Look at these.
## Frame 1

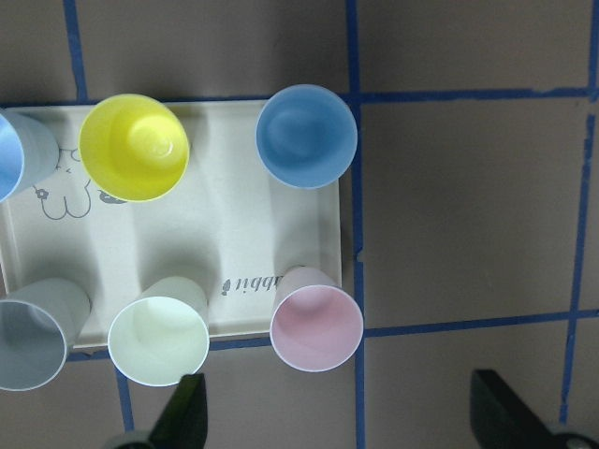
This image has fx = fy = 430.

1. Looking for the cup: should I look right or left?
Left
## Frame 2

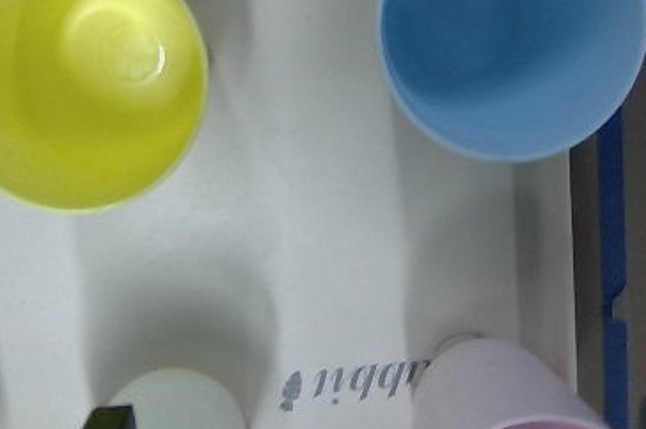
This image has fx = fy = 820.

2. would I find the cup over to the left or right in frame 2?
Right
